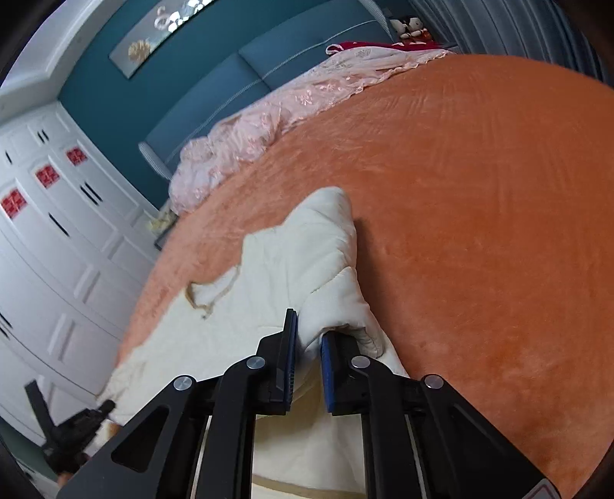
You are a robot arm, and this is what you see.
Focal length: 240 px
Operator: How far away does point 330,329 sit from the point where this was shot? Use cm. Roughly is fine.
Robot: 10
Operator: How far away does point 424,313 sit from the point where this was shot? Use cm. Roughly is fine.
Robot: 16
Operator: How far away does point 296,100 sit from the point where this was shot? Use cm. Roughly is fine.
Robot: 91
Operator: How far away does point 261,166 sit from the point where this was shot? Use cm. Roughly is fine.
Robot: 79
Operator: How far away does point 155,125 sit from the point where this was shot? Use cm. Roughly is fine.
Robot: 125
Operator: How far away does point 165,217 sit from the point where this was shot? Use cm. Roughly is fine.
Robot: 148
